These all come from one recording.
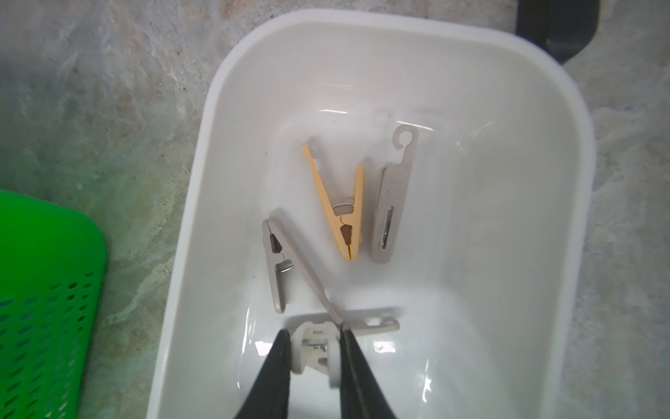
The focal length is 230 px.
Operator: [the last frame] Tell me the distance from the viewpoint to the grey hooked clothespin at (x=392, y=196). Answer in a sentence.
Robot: The distance from the camera to the grey hooked clothespin at (x=392, y=196) is 14.1 cm.
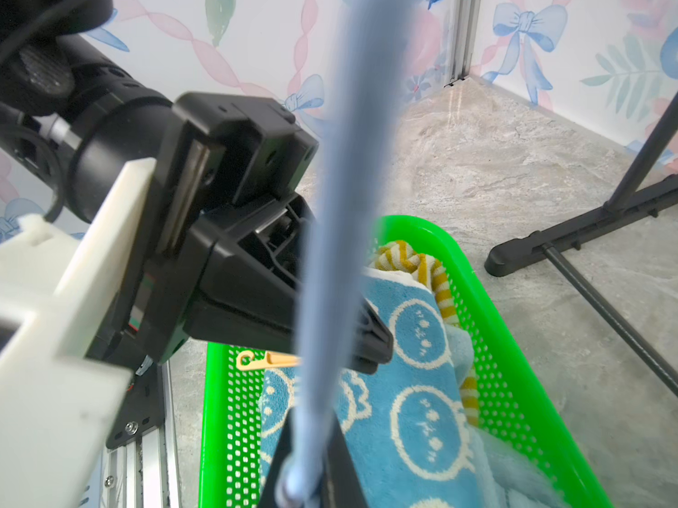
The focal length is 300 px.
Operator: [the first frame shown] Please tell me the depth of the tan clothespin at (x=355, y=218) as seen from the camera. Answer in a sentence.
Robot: Judging by eye, the tan clothespin at (x=355, y=218) is 15.1 cm from the camera.
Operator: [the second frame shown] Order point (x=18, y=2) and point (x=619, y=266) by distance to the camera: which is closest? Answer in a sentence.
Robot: Between point (x=619, y=266) and point (x=18, y=2), the nearer to the camera turns out to be point (x=18, y=2).
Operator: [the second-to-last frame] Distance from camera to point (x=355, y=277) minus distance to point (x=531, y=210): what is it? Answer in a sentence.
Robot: The depth offset of point (x=355, y=277) relative to point (x=531, y=210) is 5.3 cm.
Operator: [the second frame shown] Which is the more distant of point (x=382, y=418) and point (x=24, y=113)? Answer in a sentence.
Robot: Comparing how far point (x=382, y=418) and point (x=24, y=113) are from the camera, the farther is point (x=382, y=418).
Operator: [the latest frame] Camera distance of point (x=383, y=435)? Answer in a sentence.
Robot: The camera is separated from point (x=383, y=435) by 19.2 cm.
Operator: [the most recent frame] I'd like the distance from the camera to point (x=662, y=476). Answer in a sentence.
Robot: Point (x=662, y=476) appears at a camera distance of 27.1 cm.
